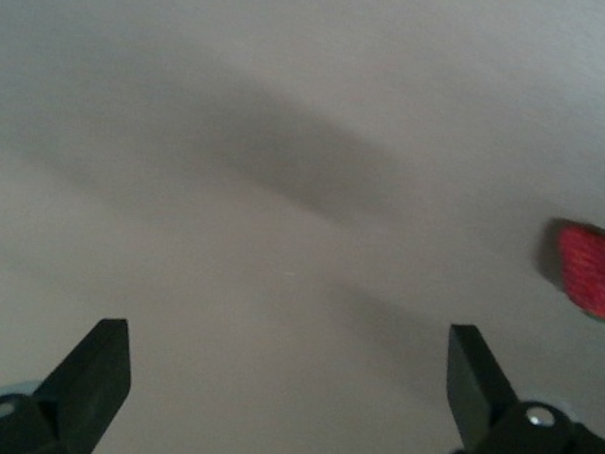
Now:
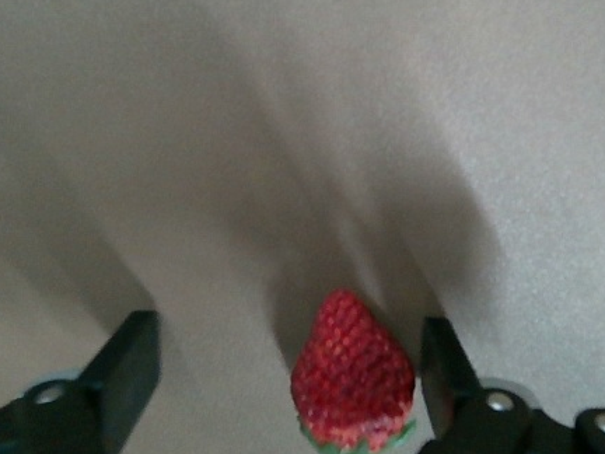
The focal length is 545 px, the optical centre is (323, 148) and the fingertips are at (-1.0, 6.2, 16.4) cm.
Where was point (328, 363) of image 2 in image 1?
[583, 272]
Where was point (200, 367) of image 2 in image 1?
[506, 315]
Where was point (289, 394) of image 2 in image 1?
[569, 301]
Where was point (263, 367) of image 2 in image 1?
[545, 295]
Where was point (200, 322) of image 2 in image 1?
[492, 290]
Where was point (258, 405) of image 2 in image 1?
[553, 319]
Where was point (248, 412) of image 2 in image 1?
[550, 326]
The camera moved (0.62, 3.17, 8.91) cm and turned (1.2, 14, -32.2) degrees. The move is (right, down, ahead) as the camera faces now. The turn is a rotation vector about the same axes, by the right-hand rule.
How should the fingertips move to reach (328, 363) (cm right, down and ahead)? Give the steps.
Same point in image 1: (583, 272)
Lens distortion: small
With the camera's turn undone = (583, 272) rotated by (-1.2, -14, 32.2) degrees = (341, 353)
Parallax in x = 341 - 328 = 13 px
Pixels from centre = 341 - 323 = 18 px
Depth = (focal length × move right - pixels from centre × move ahead) / parallax = (545 × 0.62 - 18 × 8.91) / 13 = (337.9 - 160.38) / 13 = 177.52 / 13 = 13.7 cm
Right of the camera = (x - centre x) × depth / focal length = (328 - 323) × 13.7 / 545 = 0.1 cm
Down from the camera = (y - centre y) × depth / focal length = (363 - 148) × 13.7 / 545 = 5.4 cm
From the fingertips = (right, down, depth) - fingertips = (0.1, 5.4, 13.7) - (-1.0, 6.2, 16.4) = (1.1, -0.8, -2.7) cm
If I closed now, would that point be between the fingertips? maybe
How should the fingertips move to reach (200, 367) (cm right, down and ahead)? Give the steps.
Same point in image 1: (506, 315)
Lens distortion: small
With the camera's turn undone = (506, 315) rotated by (-1.2, -14, 32.2) degrees = (258, 357)
Parallax in x = 258 - 200 = 58 px
Pixels from centre = 258 - 323 = -65 px
Depth = (focal length × move right - pixels from centre × move ahead) / parallax = (545 × 0.62 - (-65) × 8.91) / 58 = (337.9 - (-579.15)) / 58 = 917.05 / 58 = 15.8 cm
Right of the camera = (x - centre x) × depth / focal length = (200 - 323) × 15.8 / 545 = -3.6 cm
Down from the camera = (y - centre y) × depth / focal length = (367 - 148) × 15.8 / 545 = 6.3 cm
From the fingertips = (right, down, depth) - fingertips = (-3.6, 6.3, 15.8) - (-1.0, 6.2, 16.4) = (-2.6, 0.1, -0.6) cm
If I closed now, would that point be between the fingertips? maybe
